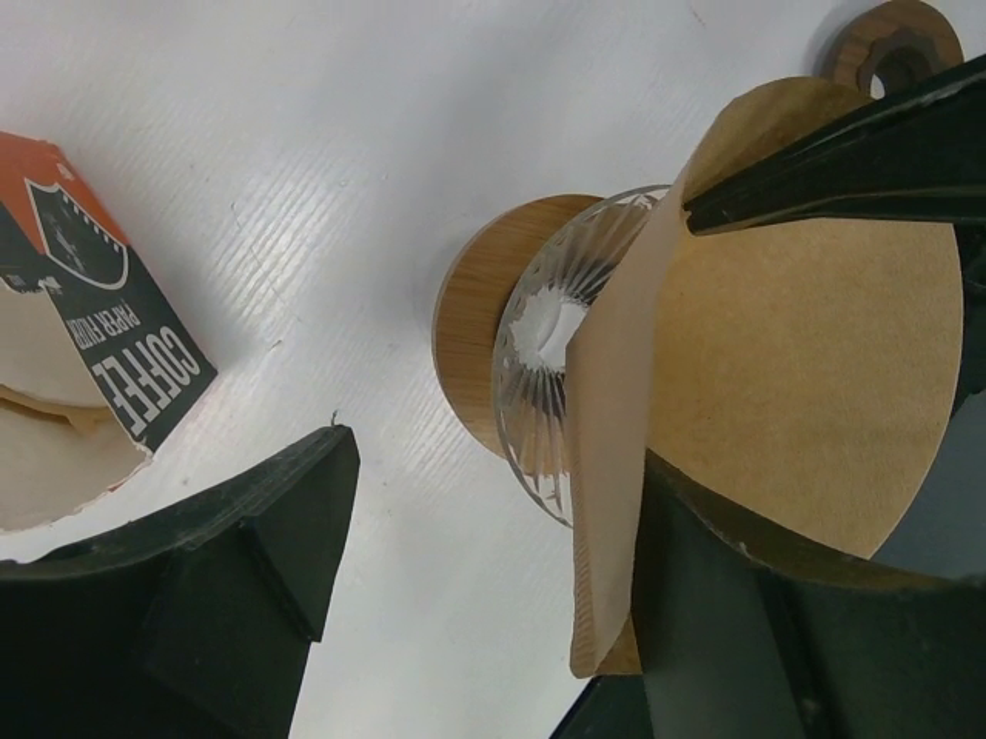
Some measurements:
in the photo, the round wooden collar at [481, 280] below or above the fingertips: Above.
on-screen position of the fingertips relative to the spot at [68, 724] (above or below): Above.
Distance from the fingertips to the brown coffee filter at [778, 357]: 0.07 meters.
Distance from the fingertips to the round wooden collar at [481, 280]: 0.07 meters.
